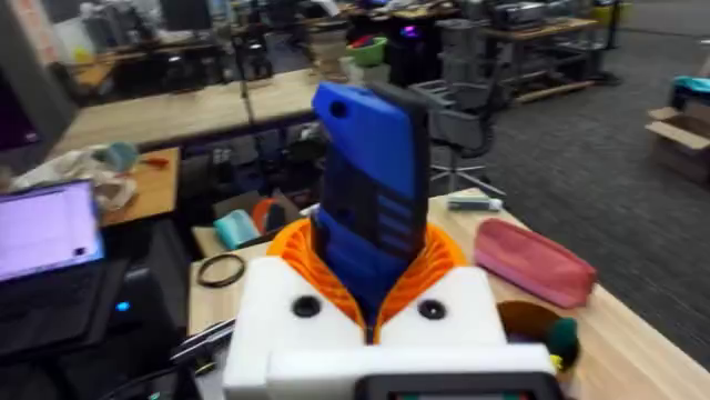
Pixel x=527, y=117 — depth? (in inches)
167.2 in
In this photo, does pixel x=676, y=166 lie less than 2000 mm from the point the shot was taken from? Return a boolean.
false
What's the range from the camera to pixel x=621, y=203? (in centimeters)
274.5 cm
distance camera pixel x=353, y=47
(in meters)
2.309 m
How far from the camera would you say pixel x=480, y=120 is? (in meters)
2.334 m
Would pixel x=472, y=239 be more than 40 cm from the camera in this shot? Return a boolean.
true
